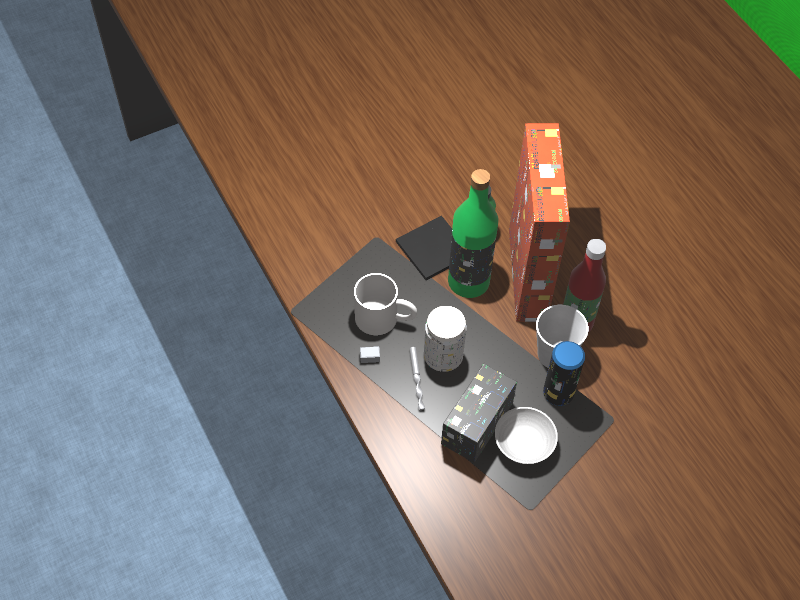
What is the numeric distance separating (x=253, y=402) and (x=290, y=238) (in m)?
0.65

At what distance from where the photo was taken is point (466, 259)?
6.667 ft

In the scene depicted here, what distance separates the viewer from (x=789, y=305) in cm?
213.3

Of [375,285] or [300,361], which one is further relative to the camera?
[300,361]

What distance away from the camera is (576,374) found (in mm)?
1927

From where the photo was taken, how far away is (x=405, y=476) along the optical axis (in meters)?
1.94

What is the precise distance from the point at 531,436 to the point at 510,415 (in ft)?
0.16

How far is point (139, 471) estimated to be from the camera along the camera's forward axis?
263.2 centimetres

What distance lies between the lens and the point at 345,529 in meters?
2.57

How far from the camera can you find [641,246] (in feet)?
7.21

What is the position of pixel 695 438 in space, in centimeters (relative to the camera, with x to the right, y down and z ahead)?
(49.4, 23.2, 198.8)

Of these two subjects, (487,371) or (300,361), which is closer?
(487,371)

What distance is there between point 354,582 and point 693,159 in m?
1.11

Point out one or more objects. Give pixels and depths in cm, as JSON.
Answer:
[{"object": "bottle", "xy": [588, 282], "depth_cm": 196.3}, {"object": "box", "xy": [538, 221], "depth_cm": 185.3}]

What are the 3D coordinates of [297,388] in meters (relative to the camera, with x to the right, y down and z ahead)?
(-0.237, 0.205, 2.749)

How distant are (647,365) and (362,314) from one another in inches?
19.77

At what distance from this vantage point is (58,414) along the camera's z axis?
2.70 m

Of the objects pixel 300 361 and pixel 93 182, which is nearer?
pixel 300 361
